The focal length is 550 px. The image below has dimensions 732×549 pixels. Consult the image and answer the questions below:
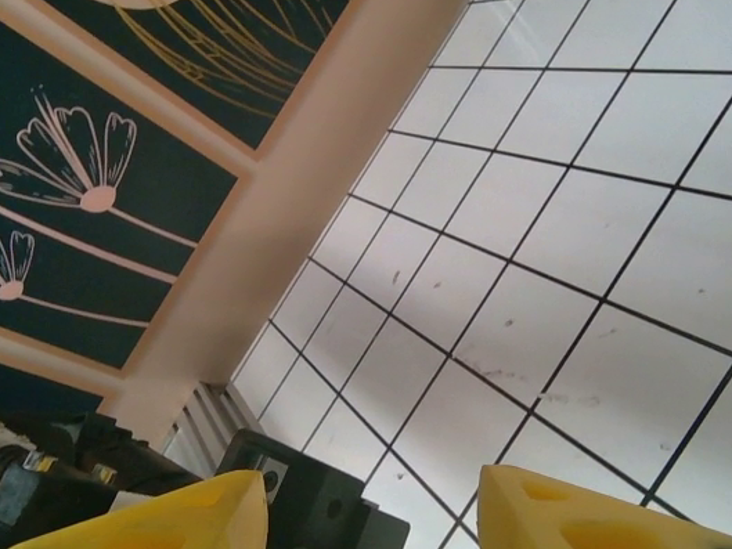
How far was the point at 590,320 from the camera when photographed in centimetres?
41.2

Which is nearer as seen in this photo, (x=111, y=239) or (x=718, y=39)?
(x=718, y=39)

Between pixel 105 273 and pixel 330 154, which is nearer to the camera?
pixel 105 273

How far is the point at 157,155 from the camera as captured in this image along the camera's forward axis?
2.230ft

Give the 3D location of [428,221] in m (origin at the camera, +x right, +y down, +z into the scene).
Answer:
(0.067, -0.056, 0.595)

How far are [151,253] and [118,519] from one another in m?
0.688

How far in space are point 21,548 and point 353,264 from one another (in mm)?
596

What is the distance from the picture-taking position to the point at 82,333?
694mm

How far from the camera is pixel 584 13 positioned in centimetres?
57.0

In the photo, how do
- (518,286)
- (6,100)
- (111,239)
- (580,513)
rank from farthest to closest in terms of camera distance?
(111,239), (6,100), (518,286), (580,513)

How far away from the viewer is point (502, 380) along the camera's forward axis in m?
0.440

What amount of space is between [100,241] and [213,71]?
0.255 metres

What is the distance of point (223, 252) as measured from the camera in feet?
2.477

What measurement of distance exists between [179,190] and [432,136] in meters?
0.328

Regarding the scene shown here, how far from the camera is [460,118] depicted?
63.8cm

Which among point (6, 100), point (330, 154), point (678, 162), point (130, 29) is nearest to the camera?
point (678, 162)

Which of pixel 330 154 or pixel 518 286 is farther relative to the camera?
pixel 330 154

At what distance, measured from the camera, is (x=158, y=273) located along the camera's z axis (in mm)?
720

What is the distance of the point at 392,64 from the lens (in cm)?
80.1

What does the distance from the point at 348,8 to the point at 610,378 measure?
1.965ft

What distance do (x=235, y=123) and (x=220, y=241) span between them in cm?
15.7

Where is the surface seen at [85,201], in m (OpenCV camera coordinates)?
(-0.338, -0.088, 0.654)

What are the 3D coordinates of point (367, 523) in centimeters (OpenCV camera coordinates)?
(0.0, 7.5, 16.2)
